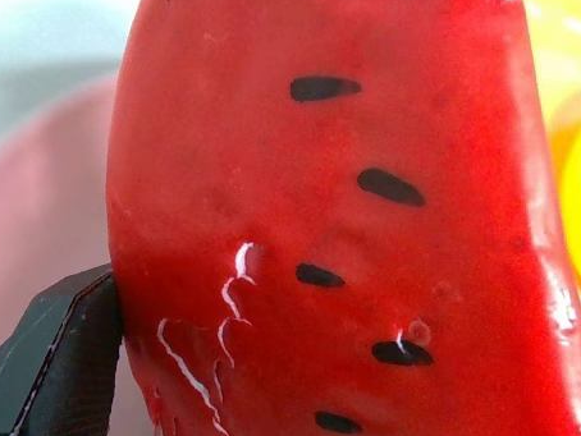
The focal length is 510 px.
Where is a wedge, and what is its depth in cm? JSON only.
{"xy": [348, 248], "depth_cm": 6.1}
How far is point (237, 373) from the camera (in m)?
0.074
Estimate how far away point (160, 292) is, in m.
0.082
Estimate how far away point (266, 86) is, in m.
0.065
